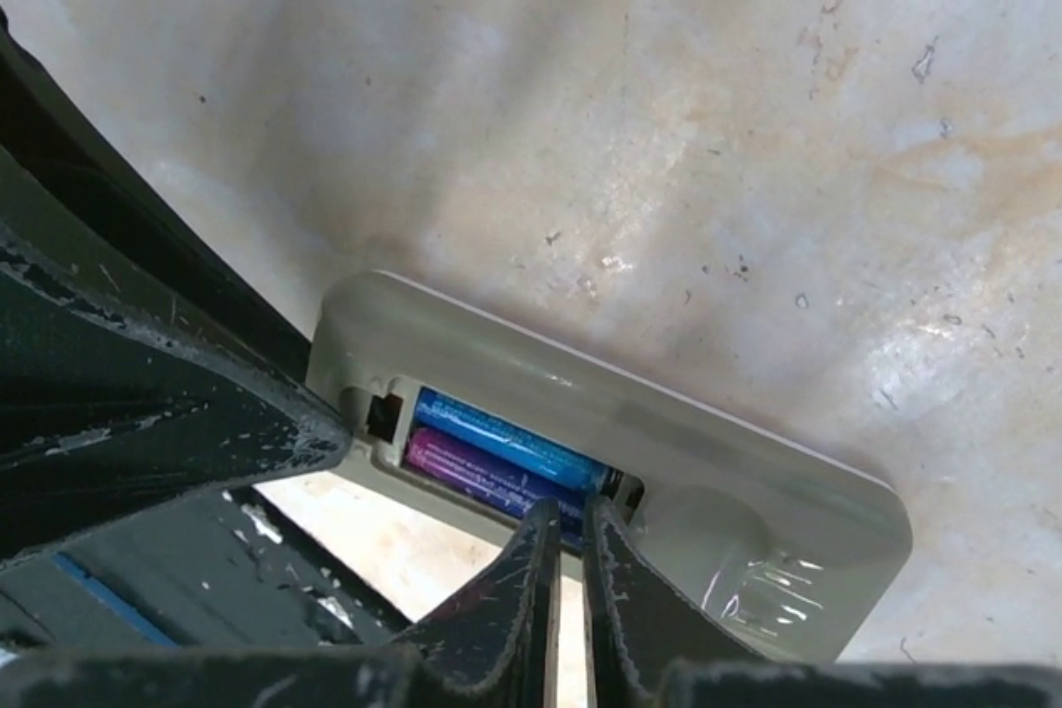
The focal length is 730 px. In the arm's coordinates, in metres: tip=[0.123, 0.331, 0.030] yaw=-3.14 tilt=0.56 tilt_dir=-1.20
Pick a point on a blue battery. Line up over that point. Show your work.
Blue battery: at (442, 411)
Going straight down, the gripper lands at: (595, 464)
Error right in the picture ≈ -0.028 m
Error up in the picture ≈ 0.018 m
Picture right, in the arm's axes = (cos(yaw), sin(yaw)) = (cos(-3.14), sin(-3.14)) = (-1.000, -0.002)
Picture up, in the arm's axes = (-sin(yaw), cos(yaw)) = (0.002, -1.000)
Move = error right × picture right + error up × picture up = -0.028 × (-1.000, -0.002) + 0.018 × (0.002, -1.000) = (0.028, -0.018) m
Goal = tip + move = (0.123, 0.331) + (0.028, -0.018) = (0.151, 0.313) m
Length of the move = √(0.028² + (-0.018)²) = 0.033 m
Already lined up (within 0.02 m)? 0.033 ≥ 0.02, so no
